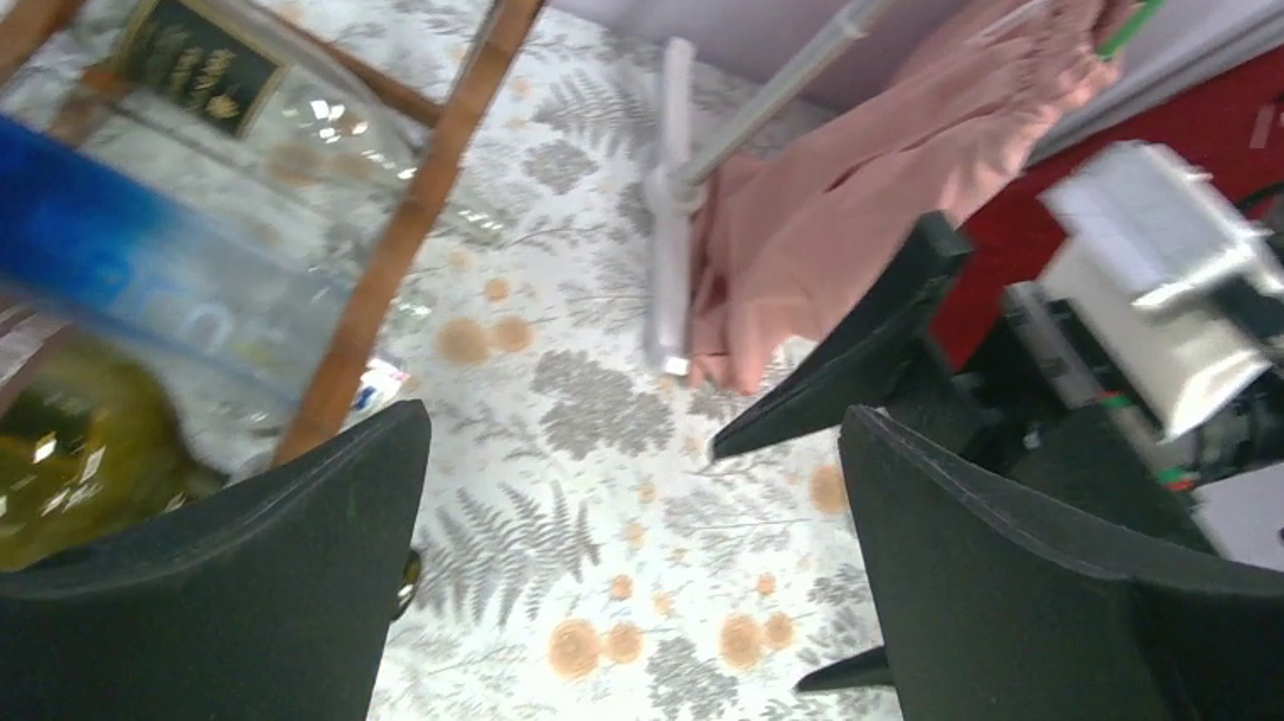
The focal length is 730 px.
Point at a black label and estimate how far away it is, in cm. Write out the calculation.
Location: (184, 56)
Opposite edges: (175, 104), (222, 15)
Size in the image = sqrt((222 - 175)^2 + (104 - 15)^2) = 101 px
True size: about 6.3 cm
Distance from the camera = focal length * true size / size in the image = 730 * 6.3 / 101 = 45.5 cm
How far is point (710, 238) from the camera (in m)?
0.689
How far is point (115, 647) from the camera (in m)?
0.061
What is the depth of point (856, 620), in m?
0.654
